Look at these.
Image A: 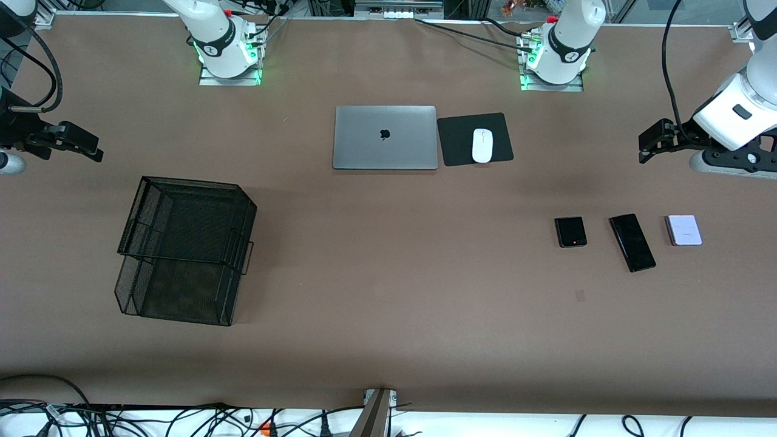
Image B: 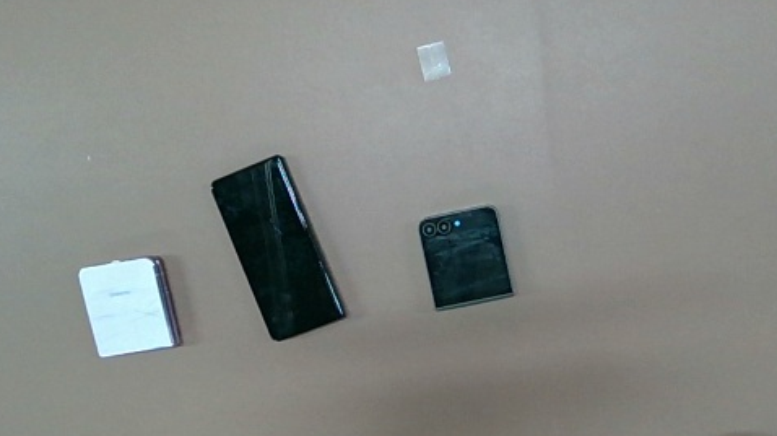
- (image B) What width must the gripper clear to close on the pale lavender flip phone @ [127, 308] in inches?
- My estimate is 3.1 inches.
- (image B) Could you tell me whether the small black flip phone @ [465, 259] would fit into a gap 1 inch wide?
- no
